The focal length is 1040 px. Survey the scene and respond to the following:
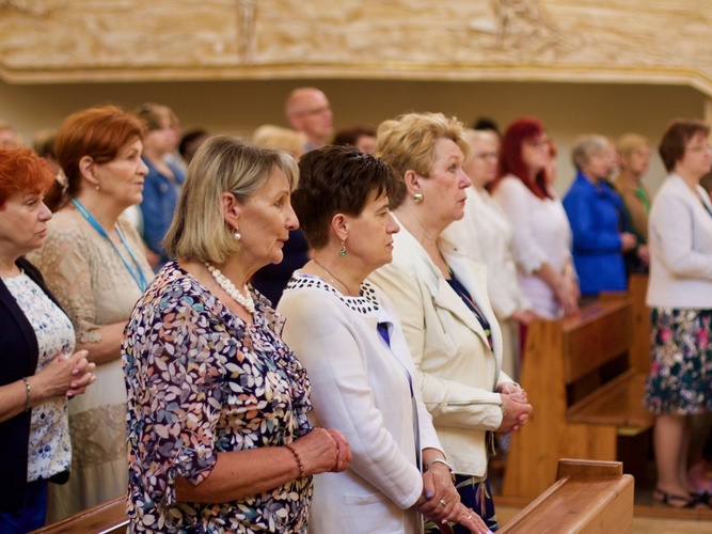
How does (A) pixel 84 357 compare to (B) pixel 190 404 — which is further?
(A) pixel 84 357

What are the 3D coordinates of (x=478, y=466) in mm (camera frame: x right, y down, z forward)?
(309, 500, 2616)

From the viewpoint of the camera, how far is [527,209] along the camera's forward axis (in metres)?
5.32

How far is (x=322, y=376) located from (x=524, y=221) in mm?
3351

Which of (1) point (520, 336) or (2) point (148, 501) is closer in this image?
(2) point (148, 501)

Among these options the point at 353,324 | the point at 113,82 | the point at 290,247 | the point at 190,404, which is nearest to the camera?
the point at 190,404

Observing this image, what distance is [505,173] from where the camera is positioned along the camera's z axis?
216 inches

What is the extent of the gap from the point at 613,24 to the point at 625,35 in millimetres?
115

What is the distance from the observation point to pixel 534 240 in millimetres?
5292

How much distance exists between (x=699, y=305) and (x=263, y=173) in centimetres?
291

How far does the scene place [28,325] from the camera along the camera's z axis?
2543 mm

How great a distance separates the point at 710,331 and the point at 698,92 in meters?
4.70

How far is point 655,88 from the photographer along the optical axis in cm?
851

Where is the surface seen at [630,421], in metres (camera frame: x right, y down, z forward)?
(1.20, 0.68, 4.56)

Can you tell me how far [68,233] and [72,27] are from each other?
5.10m

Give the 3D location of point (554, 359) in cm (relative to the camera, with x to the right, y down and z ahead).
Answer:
(87, 41, 457)

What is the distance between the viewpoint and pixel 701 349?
4353mm

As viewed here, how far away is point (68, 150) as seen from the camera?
2985mm

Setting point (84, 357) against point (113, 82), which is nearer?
point (84, 357)

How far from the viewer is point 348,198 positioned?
7.26ft

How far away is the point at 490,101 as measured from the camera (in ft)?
28.8

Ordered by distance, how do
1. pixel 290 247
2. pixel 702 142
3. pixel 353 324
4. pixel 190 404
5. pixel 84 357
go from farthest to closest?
1. pixel 702 142
2. pixel 290 247
3. pixel 84 357
4. pixel 353 324
5. pixel 190 404

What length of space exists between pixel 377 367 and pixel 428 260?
55 cm
